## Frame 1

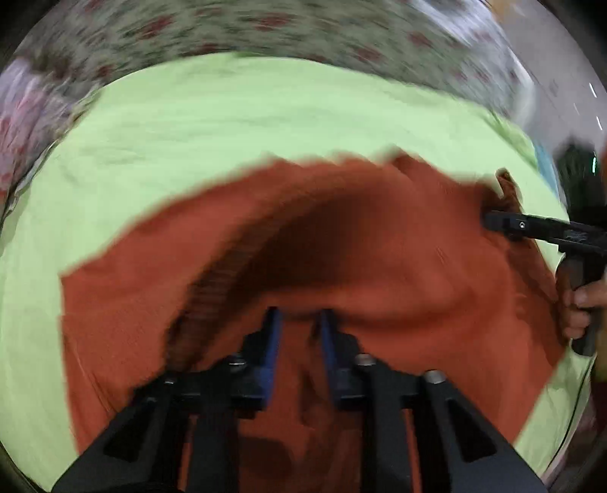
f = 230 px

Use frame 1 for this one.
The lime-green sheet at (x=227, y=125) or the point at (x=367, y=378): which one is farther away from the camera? lime-green sheet at (x=227, y=125)
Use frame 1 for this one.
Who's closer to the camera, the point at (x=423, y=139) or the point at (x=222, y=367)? point at (x=222, y=367)
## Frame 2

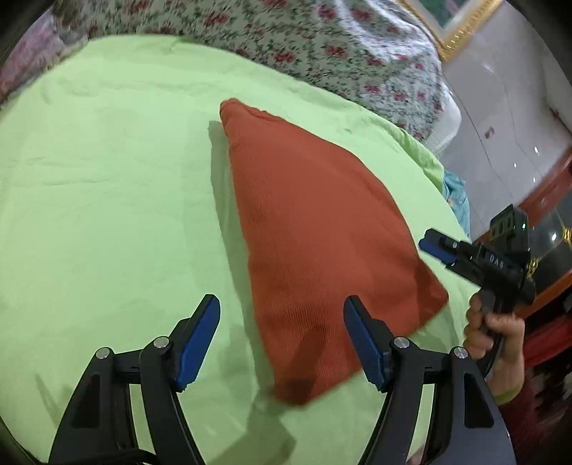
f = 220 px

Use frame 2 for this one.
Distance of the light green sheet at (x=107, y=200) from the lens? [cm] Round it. 15
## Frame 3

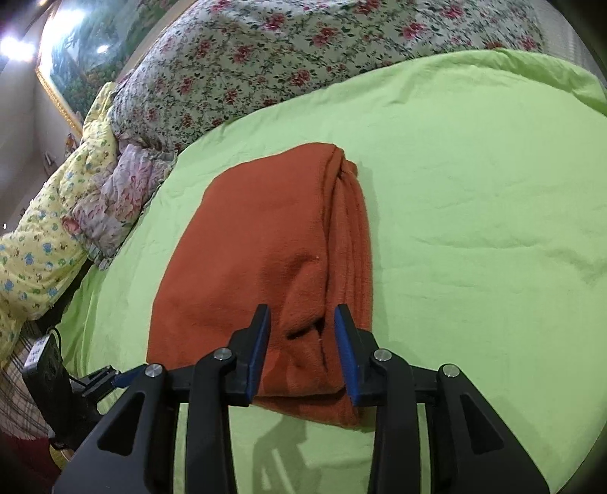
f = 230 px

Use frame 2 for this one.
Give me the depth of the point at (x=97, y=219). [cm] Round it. 14
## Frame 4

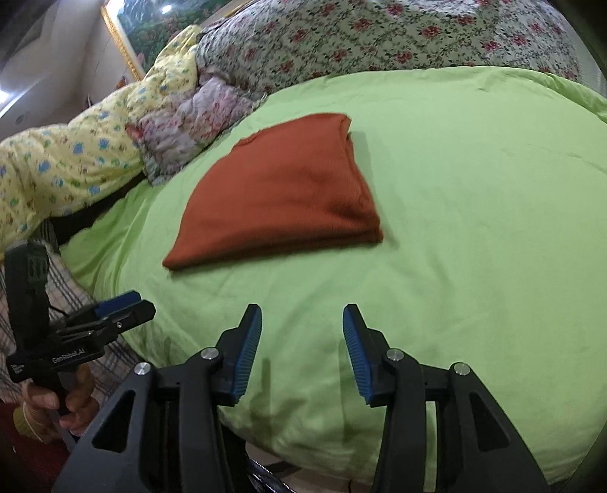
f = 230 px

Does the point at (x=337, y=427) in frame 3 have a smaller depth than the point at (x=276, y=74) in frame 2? Yes.
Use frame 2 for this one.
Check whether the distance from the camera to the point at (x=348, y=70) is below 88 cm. Yes.
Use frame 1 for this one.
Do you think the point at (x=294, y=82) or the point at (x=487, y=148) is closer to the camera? point at (x=294, y=82)
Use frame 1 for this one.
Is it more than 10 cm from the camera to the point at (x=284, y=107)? Yes.
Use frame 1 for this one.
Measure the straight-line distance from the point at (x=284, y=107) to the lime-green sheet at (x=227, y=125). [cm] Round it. 8
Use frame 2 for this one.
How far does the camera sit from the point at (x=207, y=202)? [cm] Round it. 20
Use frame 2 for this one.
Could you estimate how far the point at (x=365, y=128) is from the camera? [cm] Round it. 53
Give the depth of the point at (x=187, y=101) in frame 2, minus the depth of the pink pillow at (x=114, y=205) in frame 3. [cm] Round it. -27
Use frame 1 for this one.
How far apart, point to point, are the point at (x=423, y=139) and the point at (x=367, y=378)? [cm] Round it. 35
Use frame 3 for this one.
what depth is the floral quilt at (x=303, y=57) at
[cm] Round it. 34
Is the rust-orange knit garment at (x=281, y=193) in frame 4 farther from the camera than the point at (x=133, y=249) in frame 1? Yes.
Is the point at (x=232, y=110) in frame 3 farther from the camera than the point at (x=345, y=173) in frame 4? Yes.
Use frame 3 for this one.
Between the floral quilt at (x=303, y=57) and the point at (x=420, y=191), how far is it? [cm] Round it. 37
